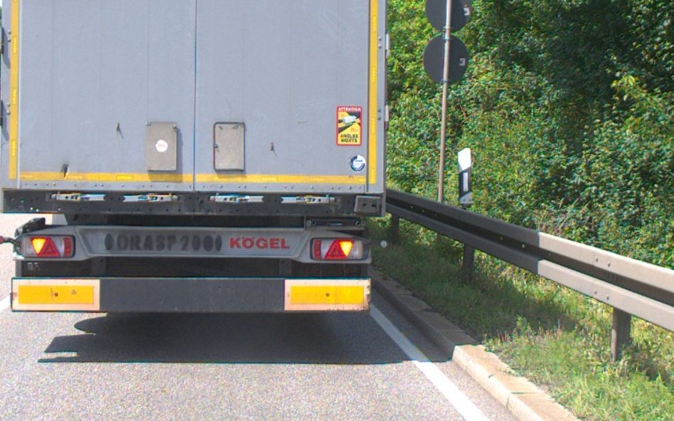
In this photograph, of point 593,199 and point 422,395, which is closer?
point 422,395

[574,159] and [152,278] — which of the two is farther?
[574,159]

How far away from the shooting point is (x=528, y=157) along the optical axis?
51.3 ft

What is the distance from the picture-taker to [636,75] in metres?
14.7

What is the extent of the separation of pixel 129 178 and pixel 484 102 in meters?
13.4

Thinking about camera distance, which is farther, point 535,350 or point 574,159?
point 574,159

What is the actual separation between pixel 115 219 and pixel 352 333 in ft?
6.01

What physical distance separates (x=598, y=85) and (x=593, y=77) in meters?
0.15

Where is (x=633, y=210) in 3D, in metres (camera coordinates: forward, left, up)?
(13.92, -3.48, 0.01)

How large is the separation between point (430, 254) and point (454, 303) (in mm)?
3624

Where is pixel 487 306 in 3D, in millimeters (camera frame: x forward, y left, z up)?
(9294, -1181, -721)

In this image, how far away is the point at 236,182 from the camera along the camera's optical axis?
747 centimetres

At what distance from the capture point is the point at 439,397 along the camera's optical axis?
280 inches

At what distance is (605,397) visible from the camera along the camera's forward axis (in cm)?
631

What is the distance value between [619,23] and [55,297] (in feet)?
31.0

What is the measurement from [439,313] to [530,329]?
3.31 ft

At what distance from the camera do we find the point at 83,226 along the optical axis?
972 cm

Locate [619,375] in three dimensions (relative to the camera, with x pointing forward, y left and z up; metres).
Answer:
(7.00, -1.65, -0.92)

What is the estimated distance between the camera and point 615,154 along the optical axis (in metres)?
14.5

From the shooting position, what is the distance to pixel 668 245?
40.3 feet

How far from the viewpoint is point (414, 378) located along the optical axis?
24.7 ft

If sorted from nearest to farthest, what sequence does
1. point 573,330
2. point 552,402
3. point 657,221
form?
point 552,402, point 573,330, point 657,221

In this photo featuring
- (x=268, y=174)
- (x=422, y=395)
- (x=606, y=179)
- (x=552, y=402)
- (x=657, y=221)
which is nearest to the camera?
(x=552, y=402)
